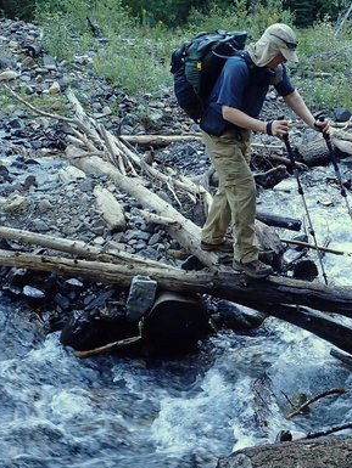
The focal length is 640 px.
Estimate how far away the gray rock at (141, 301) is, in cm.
532.4
